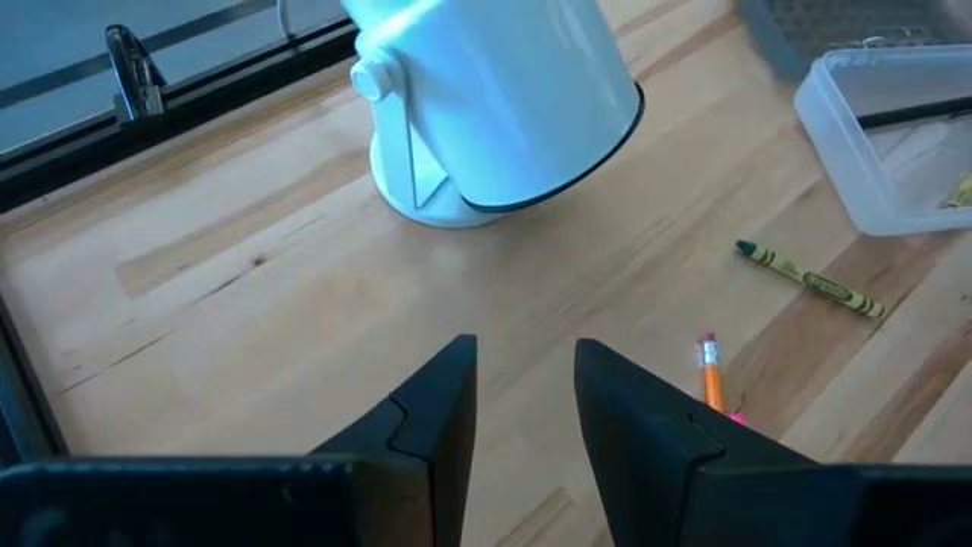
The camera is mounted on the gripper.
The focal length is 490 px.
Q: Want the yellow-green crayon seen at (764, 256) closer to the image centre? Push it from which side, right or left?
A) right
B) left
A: A
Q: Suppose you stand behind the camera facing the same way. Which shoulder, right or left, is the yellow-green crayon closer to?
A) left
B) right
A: B
